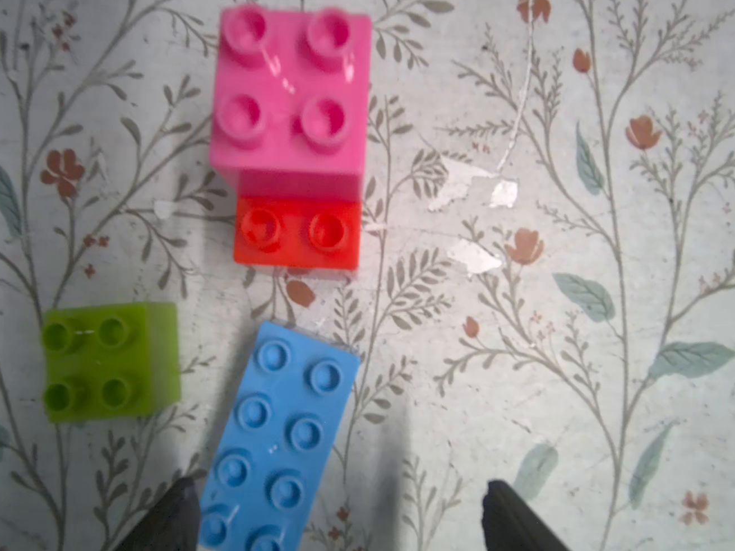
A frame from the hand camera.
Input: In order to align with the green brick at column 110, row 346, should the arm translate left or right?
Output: left
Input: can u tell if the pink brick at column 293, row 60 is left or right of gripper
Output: left
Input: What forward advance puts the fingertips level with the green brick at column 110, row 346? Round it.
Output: 3 centimeters
